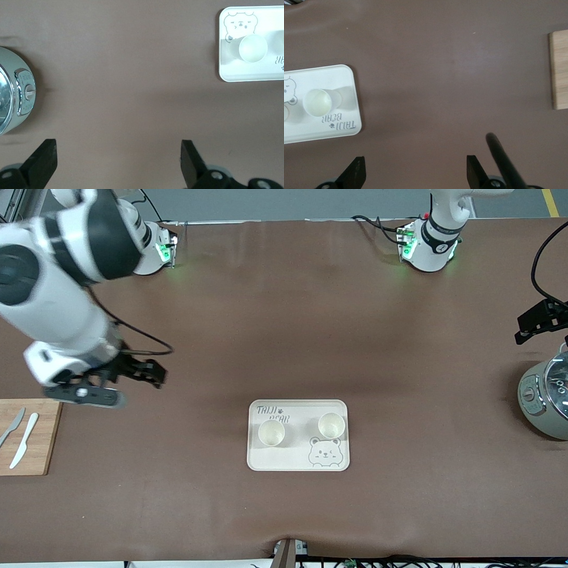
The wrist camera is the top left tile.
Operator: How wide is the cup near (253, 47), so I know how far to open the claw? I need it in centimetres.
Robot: Approximately 10.1 centimetres.
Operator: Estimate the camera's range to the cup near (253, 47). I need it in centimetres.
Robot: Approximately 56.8 centimetres.
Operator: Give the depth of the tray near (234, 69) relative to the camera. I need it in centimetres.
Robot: Approximately 63.6 centimetres.
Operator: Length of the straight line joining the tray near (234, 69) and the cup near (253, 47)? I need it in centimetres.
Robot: Approximately 9.2 centimetres.
